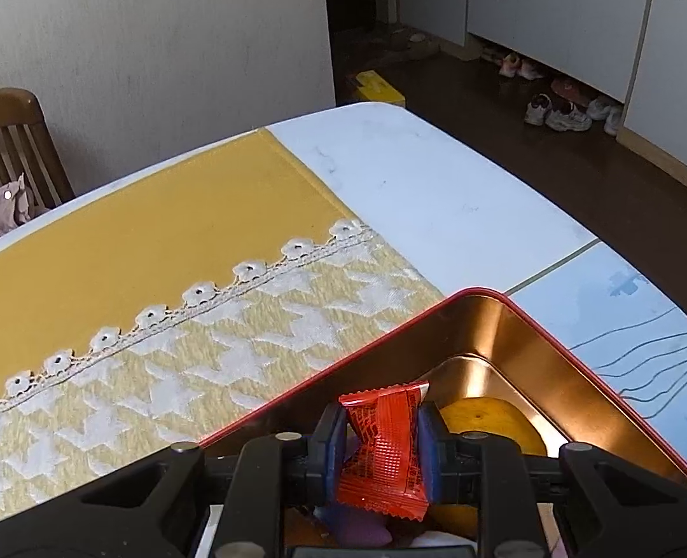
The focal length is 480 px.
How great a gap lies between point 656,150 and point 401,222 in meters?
1.765

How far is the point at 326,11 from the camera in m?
1.057

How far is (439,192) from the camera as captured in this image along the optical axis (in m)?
0.348

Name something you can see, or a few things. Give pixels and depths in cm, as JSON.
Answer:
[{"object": "crinkled red foil packet", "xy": [383, 452], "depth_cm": 12.9}, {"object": "red-rimmed copper-lined tin", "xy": [519, 332], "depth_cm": 19.0}]

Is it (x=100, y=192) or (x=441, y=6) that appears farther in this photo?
(x=441, y=6)

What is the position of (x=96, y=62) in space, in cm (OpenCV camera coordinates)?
(-54.2, -47.1, 85.6)

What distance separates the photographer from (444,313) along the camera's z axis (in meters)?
0.197

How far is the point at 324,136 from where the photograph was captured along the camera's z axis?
16.30 inches

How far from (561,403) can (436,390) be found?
0.062m

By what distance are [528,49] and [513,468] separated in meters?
2.296

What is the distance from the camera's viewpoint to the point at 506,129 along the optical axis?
1803 millimetres

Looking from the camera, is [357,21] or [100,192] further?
[357,21]

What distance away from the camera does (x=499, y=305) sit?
0.632 ft

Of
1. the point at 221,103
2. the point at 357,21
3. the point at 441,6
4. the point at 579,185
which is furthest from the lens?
the point at 357,21

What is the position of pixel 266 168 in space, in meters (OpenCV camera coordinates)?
(-0.064, -0.091, 0.383)

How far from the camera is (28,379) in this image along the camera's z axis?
255 millimetres

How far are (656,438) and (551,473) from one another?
90 millimetres

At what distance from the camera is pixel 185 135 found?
1.085 meters
